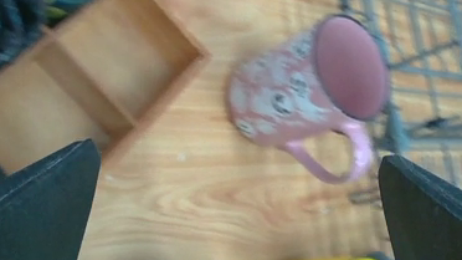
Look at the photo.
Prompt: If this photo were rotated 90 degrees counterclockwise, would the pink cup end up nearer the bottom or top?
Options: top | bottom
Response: top

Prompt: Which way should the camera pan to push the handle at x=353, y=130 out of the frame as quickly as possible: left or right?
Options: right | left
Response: left

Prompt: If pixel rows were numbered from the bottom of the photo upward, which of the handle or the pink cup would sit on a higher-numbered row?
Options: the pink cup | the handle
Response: the pink cup

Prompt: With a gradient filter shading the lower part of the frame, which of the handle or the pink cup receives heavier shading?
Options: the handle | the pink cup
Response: the handle

